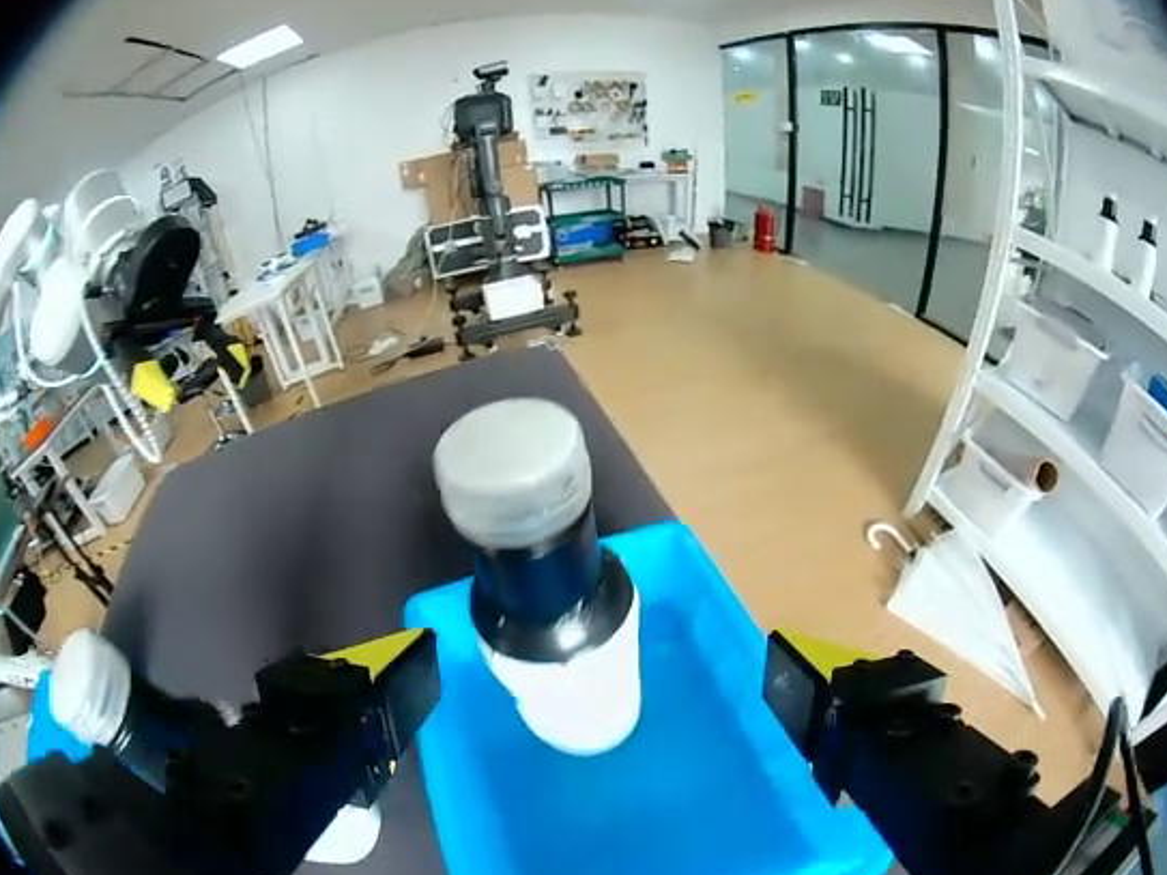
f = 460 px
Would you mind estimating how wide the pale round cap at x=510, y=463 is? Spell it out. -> four centimetres
